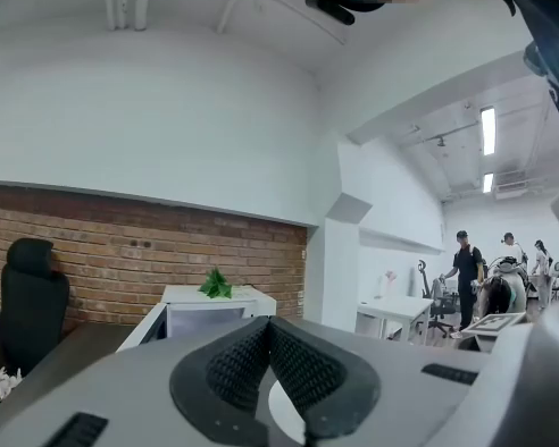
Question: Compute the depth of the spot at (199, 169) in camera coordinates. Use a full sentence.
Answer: In camera coordinates, the spot at (199, 169) has a depth of 32.0 inches.

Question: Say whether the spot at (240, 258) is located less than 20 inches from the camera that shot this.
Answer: no

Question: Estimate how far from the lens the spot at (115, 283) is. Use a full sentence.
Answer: The distance from the camera to the spot at (115, 283) is 23.5 inches.

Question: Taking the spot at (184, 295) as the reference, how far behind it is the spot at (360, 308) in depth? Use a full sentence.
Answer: In this image, the spot at (360, 308) is behind the spot at (184, 295) by roughly 33.7 inches.

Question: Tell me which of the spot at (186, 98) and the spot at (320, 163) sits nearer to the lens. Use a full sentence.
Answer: Depth-wise, of the spot at (186, 98) and the spot at (320, 163), the nearer is the spot at (186, 98).

